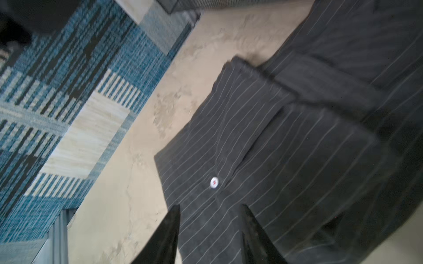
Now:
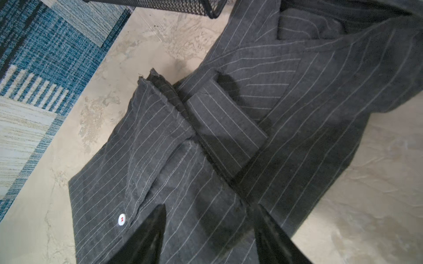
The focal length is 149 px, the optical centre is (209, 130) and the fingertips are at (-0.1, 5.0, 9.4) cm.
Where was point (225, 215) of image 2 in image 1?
[359, 156]
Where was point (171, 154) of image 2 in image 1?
[272, 118]
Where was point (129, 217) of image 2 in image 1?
[224, 178]
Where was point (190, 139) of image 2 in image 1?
[292, 103]
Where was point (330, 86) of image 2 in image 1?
out of view
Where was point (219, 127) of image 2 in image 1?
[319, 93]
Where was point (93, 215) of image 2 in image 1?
[183, 179]
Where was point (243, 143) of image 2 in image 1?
[352, 104]
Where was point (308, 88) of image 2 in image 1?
out of view
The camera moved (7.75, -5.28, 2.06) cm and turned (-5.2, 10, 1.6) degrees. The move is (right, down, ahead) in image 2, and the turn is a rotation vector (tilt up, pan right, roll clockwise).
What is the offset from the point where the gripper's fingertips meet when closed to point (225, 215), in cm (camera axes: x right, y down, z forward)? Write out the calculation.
Same point in image 1: (359, 156)
Lens distortion: small
With the camera's turn undone = (359, 156) rotated by (5.2, -10, -1.6) degrees = (313, 136)
Shift in x = 313 − 225 = 88 px
Pixels from centre = 313 − 209 = 104 px
Depth = (focal length × move right − pixels from centre × move ahead) / shift = (149 × 7.75 − 104 × 2.06) / 88 = (1154.75 − 214.24) / 88 = 940.51 / 88 = 10.7 cm
Right of the camera ≈ 1.2 cm
Down from the camera ≈ 5.8 cm
From the fingertips = (right, down, depth) − fingertips = (1.2, 5.8, 10.7) − (-0.1, 5.0, 9.4) = (1.3, 0.8, 1.3) cm
If I closed now, would that point be between the fingertips? maybe
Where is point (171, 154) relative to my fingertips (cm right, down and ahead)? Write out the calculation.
Same point in image 1: (272, 118)
Lens distortion: small
With the camera's turn undone = (272, 118) rotated by (5.2, -10, -1.6) degrees = (243, 104)
Shift in x = 243 − 171 = 72 px
Pixels from centre = 243 − 209 = 34 px
Depth = (focal length × move right − pixels from centre × move ahead) / shift = (149 × 7.75 − 34 × 2.06) / 72 = (1154.75 − 70.04) / 72 = 1084.71 / 72 = 15.1 cm
Right of the camera = (x − centre x) × depth / focal length = (171 − 209) × 15.1 / 149 = -3.9 cm
Down from the camera = (y − centre y) × depth / focal length = (154 − 130) × 15.1 / 149 = 2.4 cm
From the fingertips = (right, down, depth) − fingertips = (-3.9, 2.4, 15.1) − (-0.1, 5.0, 9.4) = (-3.8, -2.6, 5.7) cm
If I closed now, would that point be between the fingertips? no
